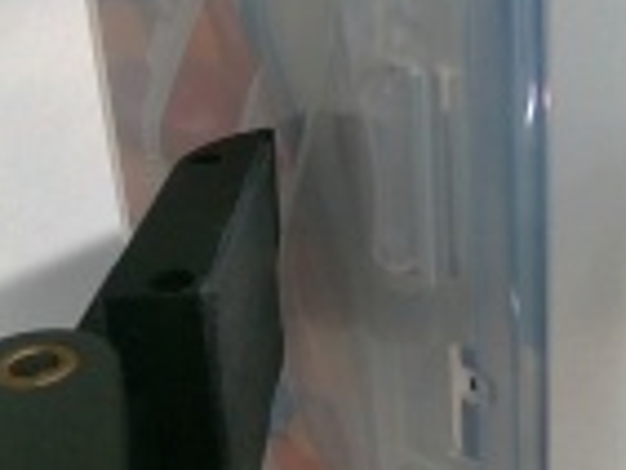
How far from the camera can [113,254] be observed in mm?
205

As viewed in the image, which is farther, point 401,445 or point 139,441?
point 401,445

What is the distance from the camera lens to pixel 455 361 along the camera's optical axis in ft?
0.362

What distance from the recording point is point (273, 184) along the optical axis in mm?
121

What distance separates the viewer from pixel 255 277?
10.2 centimetres

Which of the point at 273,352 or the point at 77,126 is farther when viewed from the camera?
the point at 77,126

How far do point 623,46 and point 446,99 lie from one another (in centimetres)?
4.0

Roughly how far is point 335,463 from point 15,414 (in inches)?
2.88

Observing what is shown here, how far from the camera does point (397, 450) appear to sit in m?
0.125

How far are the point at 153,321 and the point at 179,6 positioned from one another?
0.074 metres

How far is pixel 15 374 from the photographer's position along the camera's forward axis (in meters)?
0.079

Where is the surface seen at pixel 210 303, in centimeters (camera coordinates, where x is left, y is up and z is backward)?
(0.8, -0.6, -8.3)

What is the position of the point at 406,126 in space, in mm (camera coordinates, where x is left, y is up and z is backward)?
(-10, 12, -102)

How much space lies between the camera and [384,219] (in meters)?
0.111

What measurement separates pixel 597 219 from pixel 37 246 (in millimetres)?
116

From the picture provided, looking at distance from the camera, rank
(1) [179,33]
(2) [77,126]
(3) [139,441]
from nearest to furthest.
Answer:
(3) [139,441]
(1) [179,33]
(2) [77,126]

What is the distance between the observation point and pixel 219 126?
0.471 feet
